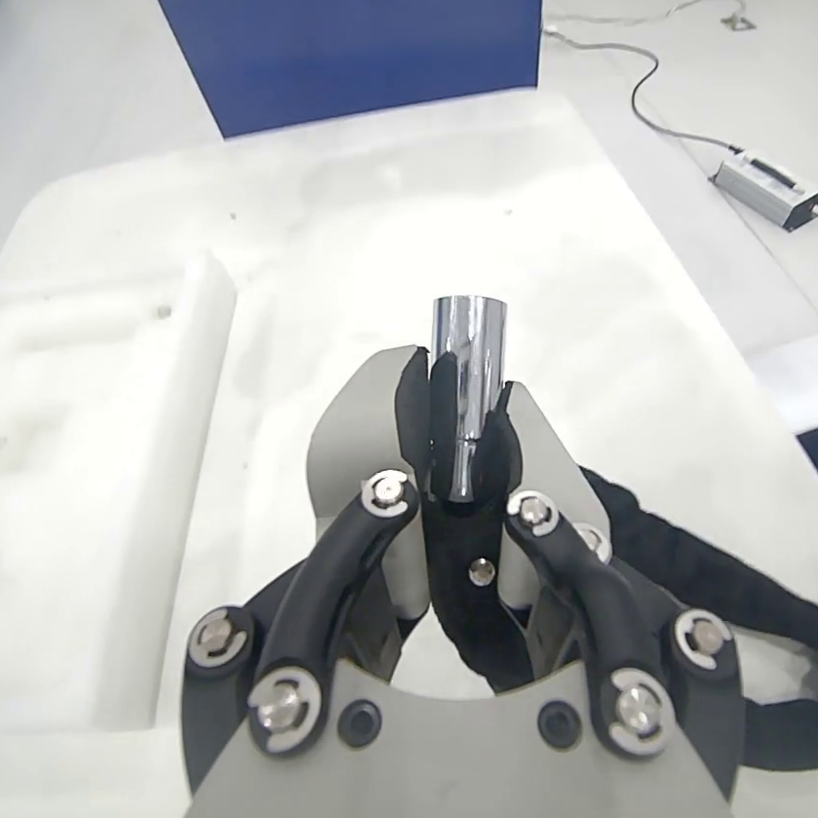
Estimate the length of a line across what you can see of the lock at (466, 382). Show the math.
Real size ≈ 4.9 cm
Edges: (461, 502), (470, 295)
Size in pixels = sqrt((470 - 461)^2 + (502 - 295)^2) = 207 px
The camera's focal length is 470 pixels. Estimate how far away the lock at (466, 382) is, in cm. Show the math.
Distance = focal length * real size / size in pixels = 470 * 4.9 / 207 = 11.1 cm
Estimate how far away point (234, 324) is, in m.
0.357
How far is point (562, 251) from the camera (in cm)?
37.8
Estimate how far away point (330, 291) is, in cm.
36.9
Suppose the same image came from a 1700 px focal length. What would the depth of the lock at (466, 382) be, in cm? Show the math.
Distance = focal length * real size / size in pixels = 1700 * 4.9 / 207 = 40.2 cm
